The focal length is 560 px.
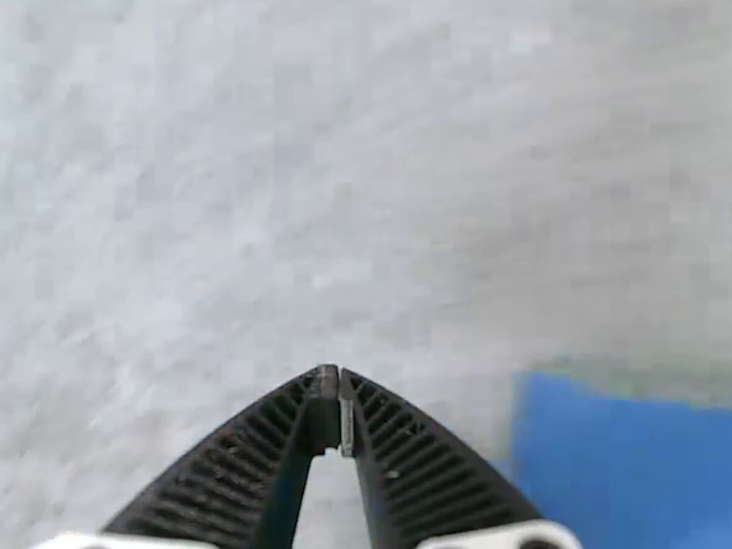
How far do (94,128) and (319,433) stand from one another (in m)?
0.127

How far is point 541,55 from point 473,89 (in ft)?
0.084

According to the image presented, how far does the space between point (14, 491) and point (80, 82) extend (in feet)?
0.451

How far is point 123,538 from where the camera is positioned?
0.244 feet

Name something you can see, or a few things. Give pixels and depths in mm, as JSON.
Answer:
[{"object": "blue shirt", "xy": [647, 481], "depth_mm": 203}]

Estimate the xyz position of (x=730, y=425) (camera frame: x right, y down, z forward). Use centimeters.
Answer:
(13.0, 5.4, 20.3)

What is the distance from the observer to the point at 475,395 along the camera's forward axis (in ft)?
0.656

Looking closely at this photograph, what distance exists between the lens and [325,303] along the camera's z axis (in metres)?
0.191

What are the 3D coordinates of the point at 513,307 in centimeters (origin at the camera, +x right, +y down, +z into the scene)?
(5.1, 1.2, 19.7)

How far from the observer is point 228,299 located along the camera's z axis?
0.618ft

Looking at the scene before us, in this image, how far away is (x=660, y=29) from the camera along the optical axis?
0.193 m

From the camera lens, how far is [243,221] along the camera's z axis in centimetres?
18.6

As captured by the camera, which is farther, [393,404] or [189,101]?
[189,101]

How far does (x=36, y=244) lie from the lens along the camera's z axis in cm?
18.2

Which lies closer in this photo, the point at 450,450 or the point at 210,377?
the point at 450,450

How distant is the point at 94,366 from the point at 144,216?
53 mm

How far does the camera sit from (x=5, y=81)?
0.579 feet
